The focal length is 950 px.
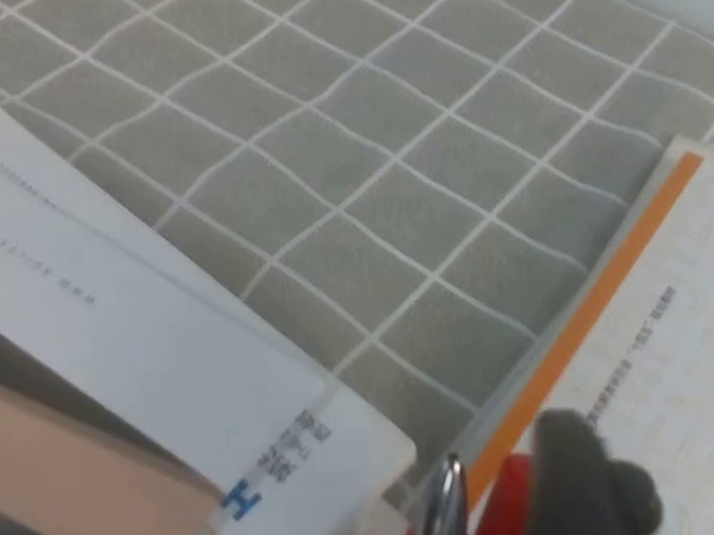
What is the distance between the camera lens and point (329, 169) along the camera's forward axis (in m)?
0.398

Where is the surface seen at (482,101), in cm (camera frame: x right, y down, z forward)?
(5.6, -7.4, 43.0)

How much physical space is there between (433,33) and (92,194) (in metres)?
0.193

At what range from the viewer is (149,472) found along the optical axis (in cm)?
27.6

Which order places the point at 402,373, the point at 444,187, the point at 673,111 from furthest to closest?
1. the point at 673,111
2. the point at 444,187
3. the point at 402,373

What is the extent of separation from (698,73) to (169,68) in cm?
24.3

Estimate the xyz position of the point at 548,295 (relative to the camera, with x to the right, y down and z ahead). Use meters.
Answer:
(0.073, 0.011, 0.362)

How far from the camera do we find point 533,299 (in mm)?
361

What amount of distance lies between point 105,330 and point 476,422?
12.7cm

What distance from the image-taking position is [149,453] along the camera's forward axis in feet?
0.918

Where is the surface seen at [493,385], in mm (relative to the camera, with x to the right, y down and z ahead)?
(48, 42, 335)

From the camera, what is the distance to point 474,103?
42.9 cm

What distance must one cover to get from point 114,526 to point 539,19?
320 mm

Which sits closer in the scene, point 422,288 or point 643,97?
point 422,288

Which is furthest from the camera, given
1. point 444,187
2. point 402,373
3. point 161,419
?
point 444,187

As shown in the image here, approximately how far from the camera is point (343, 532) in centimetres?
27.3

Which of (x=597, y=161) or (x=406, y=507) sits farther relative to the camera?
(x=597, y=161)

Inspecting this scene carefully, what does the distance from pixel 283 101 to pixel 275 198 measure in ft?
0.191

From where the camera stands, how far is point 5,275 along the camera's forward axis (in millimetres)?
318

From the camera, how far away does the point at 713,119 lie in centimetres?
42.9

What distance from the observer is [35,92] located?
0.420 metres

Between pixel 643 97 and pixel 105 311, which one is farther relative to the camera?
pixel 643 97

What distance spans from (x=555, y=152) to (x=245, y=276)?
148mm
